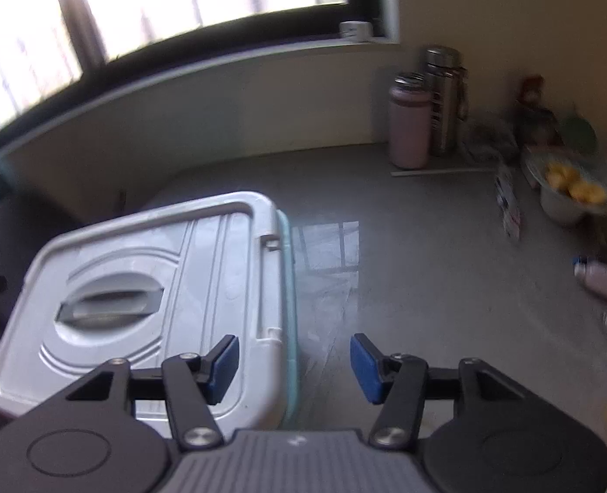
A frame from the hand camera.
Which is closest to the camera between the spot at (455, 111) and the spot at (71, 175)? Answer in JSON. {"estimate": "spot at (455, 111)"}
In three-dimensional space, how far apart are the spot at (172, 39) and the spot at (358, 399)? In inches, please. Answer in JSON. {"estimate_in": 34.7}
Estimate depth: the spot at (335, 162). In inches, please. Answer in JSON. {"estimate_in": 28.0}
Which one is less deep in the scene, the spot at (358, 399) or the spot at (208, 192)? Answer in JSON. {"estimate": "spot at (358, 399)"}
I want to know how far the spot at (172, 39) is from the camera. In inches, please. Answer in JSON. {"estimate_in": 26.0}
